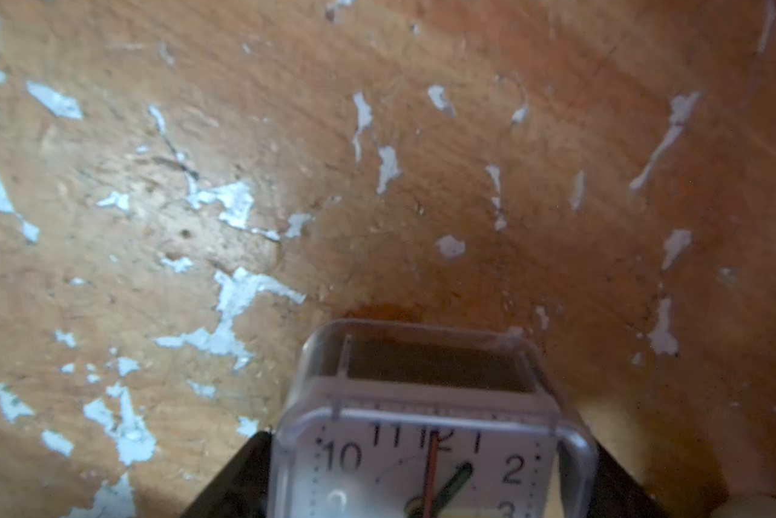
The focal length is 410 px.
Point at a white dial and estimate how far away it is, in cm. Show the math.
Pixel: (390, 498)
Edges: (290, 504), (542, 508)
Span in the image = √((542 − 290)² + (508 − 504)²) = 252 px
Actual span ≈ 4.4 cm
Distance = focal length × actual span / span in the image = 410 × 4.4 / 252 = 7.2 cm
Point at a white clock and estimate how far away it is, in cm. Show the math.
Pixel: (434, 455)
Edges: (272, 453), (592, 482)
Span in the image = √((592 − 272)² + (482 − 453)²) = 321 px
Actual span ≈ 5.7 cm
Distance = focal length × actual span / span in the image = 410 × 5.7 / 321 = 7.3 cm
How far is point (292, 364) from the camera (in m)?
0.099
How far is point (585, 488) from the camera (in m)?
0.074
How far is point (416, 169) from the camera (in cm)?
8.6
